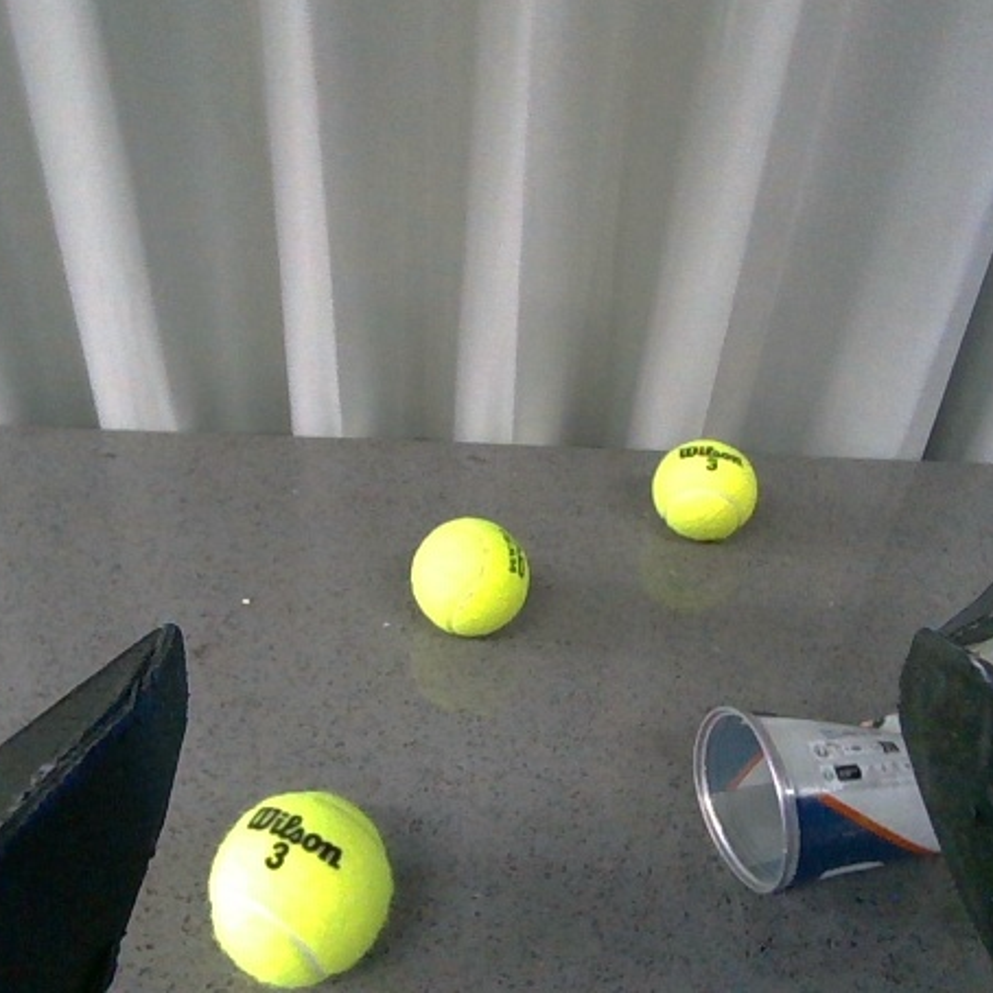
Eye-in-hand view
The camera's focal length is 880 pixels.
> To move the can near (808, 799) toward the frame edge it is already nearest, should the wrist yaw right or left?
left
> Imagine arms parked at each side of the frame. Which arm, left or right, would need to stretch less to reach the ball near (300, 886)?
left
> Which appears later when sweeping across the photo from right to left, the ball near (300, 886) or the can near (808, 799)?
the ball
